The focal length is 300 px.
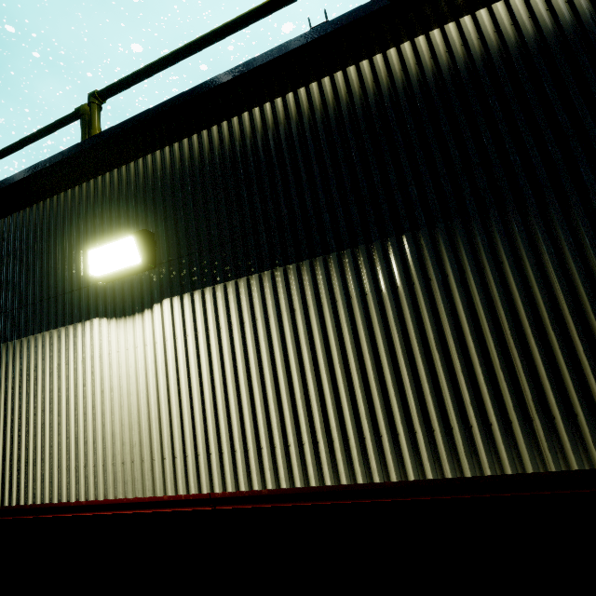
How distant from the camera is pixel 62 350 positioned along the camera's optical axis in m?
2.26

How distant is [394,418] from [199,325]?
1.28 meters

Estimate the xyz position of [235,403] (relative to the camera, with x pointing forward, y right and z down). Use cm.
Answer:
(177, -37, 63)

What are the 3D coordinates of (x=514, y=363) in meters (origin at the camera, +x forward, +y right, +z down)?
(1.39, 1.01, 0.31)

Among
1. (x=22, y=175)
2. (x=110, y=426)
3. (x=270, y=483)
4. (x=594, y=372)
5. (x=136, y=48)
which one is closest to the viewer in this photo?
(x=594, y=372)

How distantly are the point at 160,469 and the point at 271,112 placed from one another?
243 cm

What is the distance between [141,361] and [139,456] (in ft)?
1.97

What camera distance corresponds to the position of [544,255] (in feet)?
4.65

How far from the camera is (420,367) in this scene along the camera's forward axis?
4.93 ft

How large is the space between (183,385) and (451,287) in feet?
5.48

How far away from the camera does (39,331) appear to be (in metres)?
2.37

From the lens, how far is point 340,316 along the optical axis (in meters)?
1.67

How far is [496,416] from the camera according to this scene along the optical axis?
138cm

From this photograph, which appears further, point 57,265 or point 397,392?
point 57,265

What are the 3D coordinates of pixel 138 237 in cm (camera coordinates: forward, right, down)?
(203, -109, -41)

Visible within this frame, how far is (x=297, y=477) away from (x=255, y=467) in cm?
25

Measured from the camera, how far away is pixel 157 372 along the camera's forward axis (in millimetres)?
1974

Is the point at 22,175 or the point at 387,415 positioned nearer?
the point at 387,415

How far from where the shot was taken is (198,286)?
6.49ft

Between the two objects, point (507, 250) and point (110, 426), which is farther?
point (110, 426)

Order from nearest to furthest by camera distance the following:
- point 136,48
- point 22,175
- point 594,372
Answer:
point 594,372, point 22,175, point 136,48

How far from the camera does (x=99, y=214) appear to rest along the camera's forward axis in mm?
2367

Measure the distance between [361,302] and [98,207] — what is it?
7.27 ft
